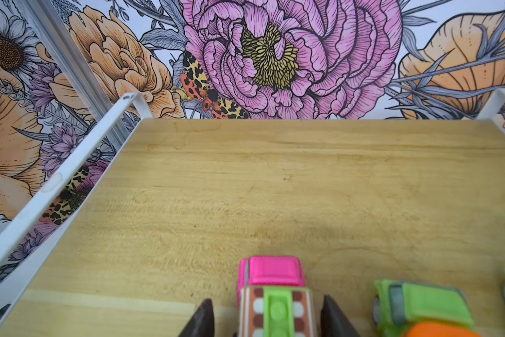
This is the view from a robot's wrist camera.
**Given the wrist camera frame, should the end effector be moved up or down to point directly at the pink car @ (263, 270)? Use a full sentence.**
In the camera picture, the vertical way to aim at the pink car @ (263, 270) is up.

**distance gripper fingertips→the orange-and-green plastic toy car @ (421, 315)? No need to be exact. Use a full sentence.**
From the fingertips, the distance to the orange-and-green plastic toy car @ (421, 315) comes to 56 millimetres.

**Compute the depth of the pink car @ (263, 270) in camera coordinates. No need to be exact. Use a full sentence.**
The pink car @ (263, 270) appears at a camera distance of 87 millimetres.

